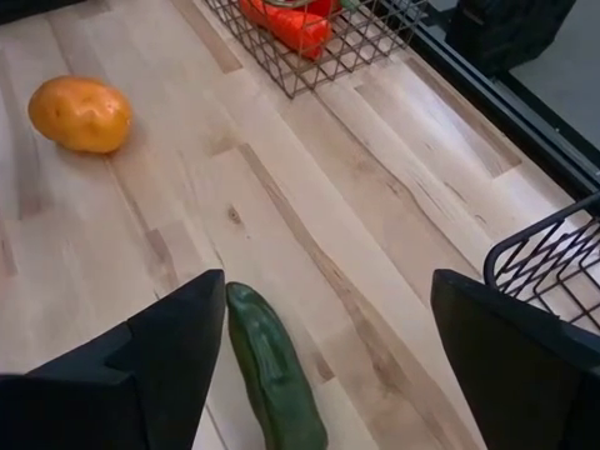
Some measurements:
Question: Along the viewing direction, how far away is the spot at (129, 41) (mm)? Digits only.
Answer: 459

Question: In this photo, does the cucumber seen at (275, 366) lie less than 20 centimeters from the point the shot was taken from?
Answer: Nope

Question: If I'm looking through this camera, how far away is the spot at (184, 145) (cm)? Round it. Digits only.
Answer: 39

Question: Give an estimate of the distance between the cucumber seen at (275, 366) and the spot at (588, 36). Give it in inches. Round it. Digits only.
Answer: 88

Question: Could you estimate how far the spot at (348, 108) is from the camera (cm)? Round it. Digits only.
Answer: 42

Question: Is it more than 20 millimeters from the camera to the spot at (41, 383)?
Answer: Yep

